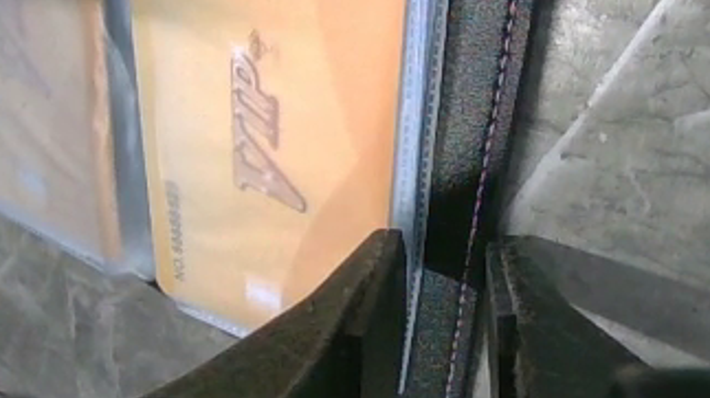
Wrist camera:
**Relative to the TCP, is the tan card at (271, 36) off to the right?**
No.

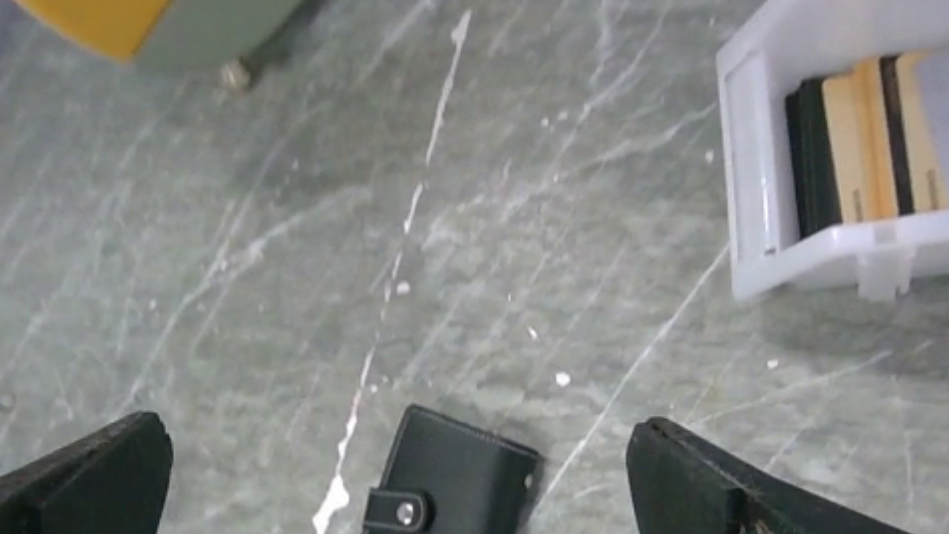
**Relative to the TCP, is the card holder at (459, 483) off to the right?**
Yes.

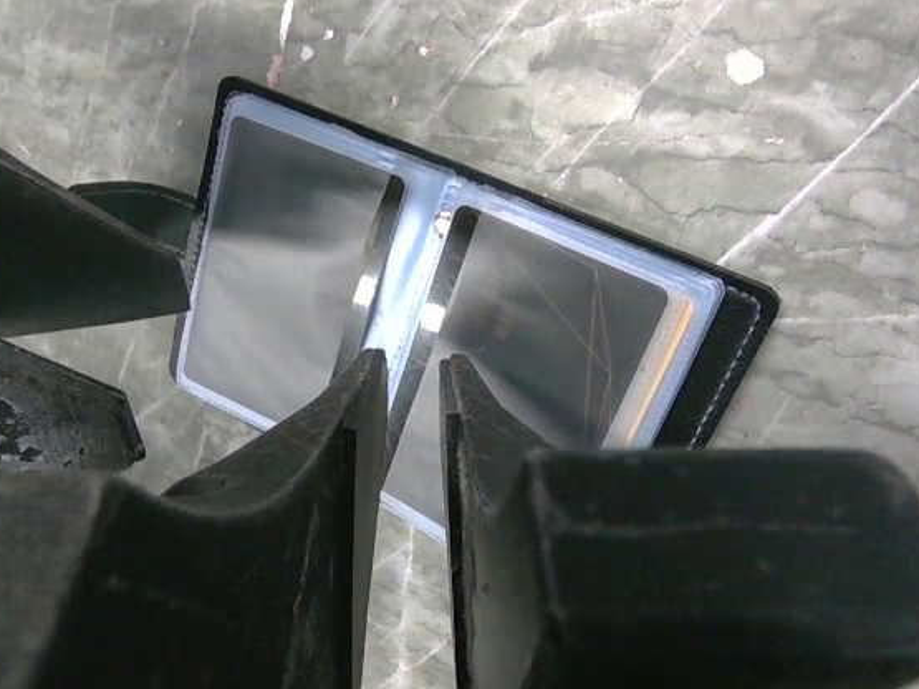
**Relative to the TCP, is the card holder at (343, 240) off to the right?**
No.

